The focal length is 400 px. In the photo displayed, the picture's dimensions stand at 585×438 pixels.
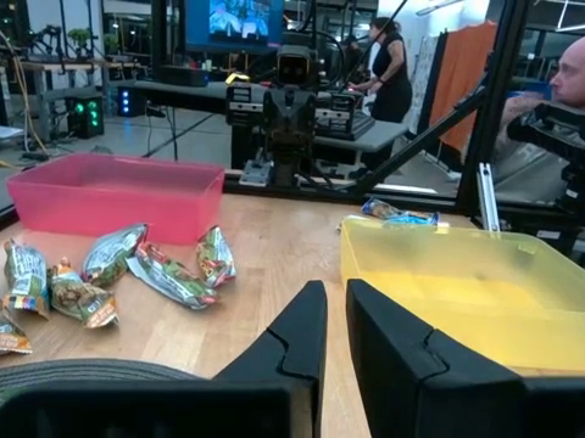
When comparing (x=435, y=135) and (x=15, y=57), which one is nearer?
(x=435, y=135)

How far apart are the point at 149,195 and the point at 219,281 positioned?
0.536ft

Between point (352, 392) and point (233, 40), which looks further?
point (233, 40)

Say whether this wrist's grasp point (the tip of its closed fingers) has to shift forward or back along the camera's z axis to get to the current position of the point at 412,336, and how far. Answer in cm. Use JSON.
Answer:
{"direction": "back", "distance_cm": 3.9}

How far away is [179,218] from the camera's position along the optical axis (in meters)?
0.52

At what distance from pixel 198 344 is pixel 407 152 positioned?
0.59 meters

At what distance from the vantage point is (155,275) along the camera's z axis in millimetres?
429

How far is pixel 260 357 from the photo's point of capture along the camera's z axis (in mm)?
64

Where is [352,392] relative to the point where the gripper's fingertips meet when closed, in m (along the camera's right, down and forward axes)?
(0.038, 0.122, 0.210)

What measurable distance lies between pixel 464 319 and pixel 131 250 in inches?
14.49

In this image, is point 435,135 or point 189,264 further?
point 435,135

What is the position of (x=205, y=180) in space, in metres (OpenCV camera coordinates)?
(-0.149, -0.065, 0.677)

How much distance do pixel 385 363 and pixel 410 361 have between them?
0.01 meters

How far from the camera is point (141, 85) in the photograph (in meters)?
1.42

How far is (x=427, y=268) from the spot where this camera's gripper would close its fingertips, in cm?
44.8

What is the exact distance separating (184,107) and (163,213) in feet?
3.13

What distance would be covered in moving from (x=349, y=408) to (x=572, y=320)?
8.48 inches

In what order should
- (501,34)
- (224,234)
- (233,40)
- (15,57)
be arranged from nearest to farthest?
1. (224,234)
2. (501,34)
3. (233,40)
4. (15,57)

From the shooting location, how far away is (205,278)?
17.55 inches

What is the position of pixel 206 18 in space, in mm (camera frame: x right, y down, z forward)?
(-267, -620, 1222)

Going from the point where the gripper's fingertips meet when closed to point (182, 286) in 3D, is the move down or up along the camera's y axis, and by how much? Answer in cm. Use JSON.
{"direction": "down", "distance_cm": 4.9}

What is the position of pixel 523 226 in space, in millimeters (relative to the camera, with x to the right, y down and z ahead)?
(463, 16, 783)

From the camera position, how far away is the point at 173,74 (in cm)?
137.1

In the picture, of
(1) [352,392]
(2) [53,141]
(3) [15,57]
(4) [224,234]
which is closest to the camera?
(1) [352,392]

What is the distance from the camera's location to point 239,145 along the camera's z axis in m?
1.18

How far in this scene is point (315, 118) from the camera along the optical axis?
0.57 m

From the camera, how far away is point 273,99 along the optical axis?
546 mm
